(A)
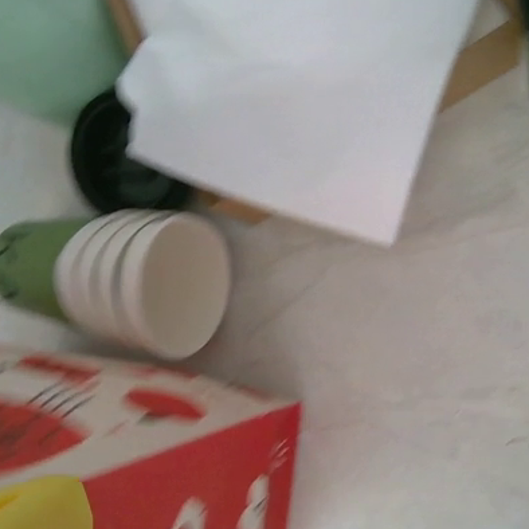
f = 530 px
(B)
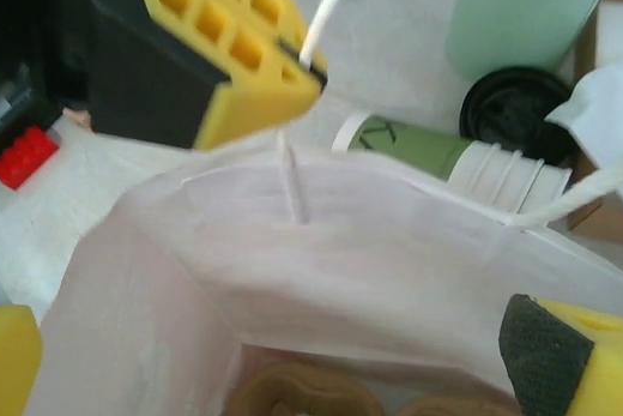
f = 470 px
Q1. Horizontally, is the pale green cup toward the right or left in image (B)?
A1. right

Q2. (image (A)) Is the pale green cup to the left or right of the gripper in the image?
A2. left

